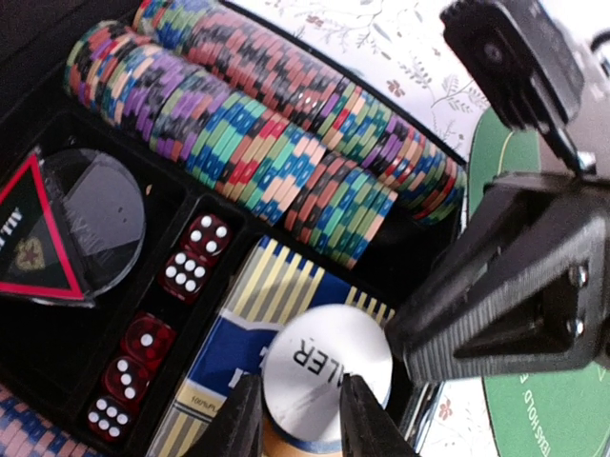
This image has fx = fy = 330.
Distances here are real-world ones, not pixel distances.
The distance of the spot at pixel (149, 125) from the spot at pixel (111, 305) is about 0.07 metres.
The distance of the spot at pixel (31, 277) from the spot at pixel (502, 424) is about 0.27 metres.
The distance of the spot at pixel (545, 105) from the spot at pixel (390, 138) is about 0.07 metres.
